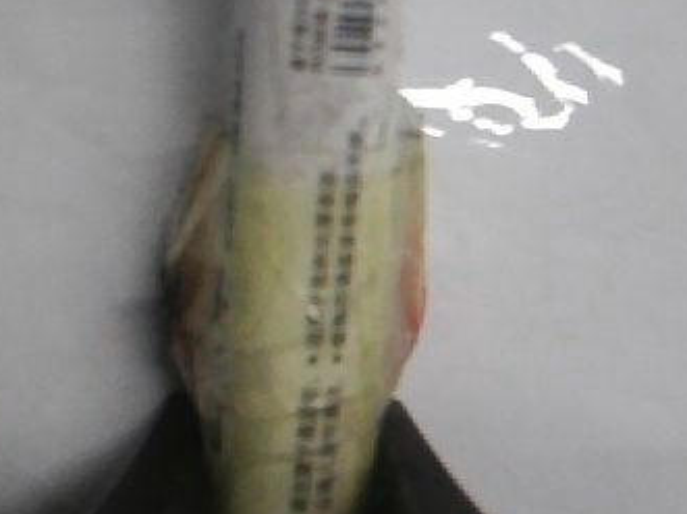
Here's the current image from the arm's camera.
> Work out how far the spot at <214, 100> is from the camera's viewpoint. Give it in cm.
11.2 cm
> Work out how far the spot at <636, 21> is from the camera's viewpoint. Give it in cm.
11.7 cm
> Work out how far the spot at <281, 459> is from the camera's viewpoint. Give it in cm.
9.4 cm
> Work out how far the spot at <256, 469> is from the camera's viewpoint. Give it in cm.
9.5 cm
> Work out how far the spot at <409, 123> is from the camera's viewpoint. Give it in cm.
9.7 cm
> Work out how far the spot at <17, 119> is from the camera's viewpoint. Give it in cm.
11.0 cm
